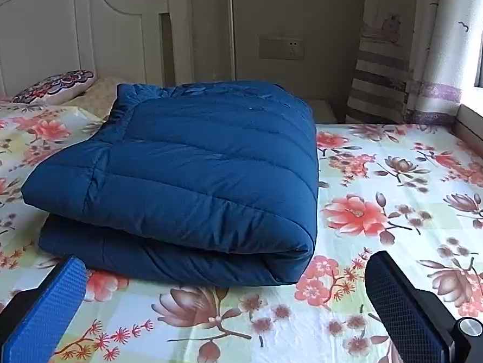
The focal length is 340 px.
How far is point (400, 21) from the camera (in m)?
0.791
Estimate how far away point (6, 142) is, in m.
0.484
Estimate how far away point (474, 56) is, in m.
0.454
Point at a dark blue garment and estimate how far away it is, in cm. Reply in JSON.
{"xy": [196, 185], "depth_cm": 23.7}
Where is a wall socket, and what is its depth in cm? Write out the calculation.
Position in the image: (271, 48)
Endpoints: (259, 46), (304, 49)
Span in pixels = sqrt((304 - 259)**2 + (49 - 46)**2) = 45 px
Real span ~ 16.8 cm
Depth = focal length * real span / span in pixels = 340 * 16.8 / 45 = 126.9 cm
